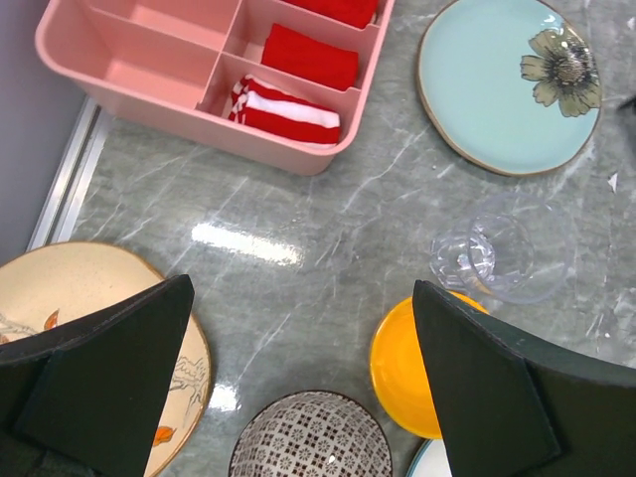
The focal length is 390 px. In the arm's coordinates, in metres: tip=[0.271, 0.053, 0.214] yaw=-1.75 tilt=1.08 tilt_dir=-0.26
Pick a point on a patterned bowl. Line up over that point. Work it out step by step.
Patterned bowl: at (314, 432)
Spot straight below the gripper: (278, 305)
Error right in the image ≈ 0.026 m
Error up in the image ≈ -0.091 m
Image right, in the arm's axes = (cos(yaw), sin(yaw)) = (cos(-1.75), sin(-1.75)) = (-0.178, -0.984)
Image up, in the arm's axes = (-sin(yaw), cos(yaw)) = (0.984, -0.178)
Move = error right × image right + error up × image up = 0.026 × (-0.178, -0.984) + (-0.091) × (0.984, -0.178) = (-0.094, -0.009) m
Target = tip + move = (0.271, 0.053) + (-0.094, -0.009) = (0.177, 0.044) m
Length of the move = √((-0.094)² + (-0.009)²) = 0.094 m
Lined up already (within 0.02 m)? 0.094 ≥ 0.02, so no
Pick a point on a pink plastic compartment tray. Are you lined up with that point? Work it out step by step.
Pink plastic compartment tray: at (162, 64)
Spot straight below the gripper: (278, 305)
Error right in the image ≈ -0.111 m
Error up in the image ≈ 0.208 m
Image right, in the arm's axes = (cos(yaw), sin(yaw)) = (cos(-1.75), sin(-1.75)) = (-0.178, -0.984)
Image up, in the arm's axes = (-sin(yaw), cos(yaw)) = (0.984, -0.178)
Move = error right × image right + error up × image up = -0.111 × (-0.178, -0.984) + 0.208 × (0.984, -0.178) = (0.224, 0.072) m
Target = tip + move = (0.271, 0.053) + (0.224, 0.072) = (0.495, 0.125) m
Length of the move = √(0.224² + 0.072²) = 0.235 m
Lined up (within 0.02 m)? 0.235 ≥ 0.02, so no
